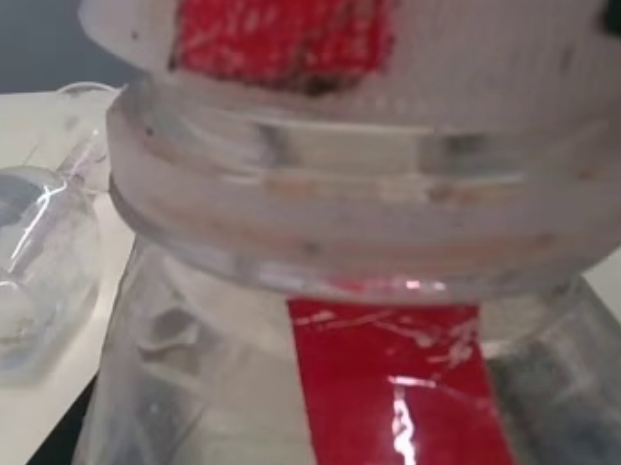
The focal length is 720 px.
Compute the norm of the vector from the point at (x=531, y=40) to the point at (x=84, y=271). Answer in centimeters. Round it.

29 cm

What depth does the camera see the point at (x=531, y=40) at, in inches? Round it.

3 in

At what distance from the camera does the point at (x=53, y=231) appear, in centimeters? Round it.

30 cm

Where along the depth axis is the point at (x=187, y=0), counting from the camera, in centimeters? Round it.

8 cm

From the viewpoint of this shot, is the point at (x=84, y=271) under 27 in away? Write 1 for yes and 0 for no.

1

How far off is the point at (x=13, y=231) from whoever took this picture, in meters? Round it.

0.28 m

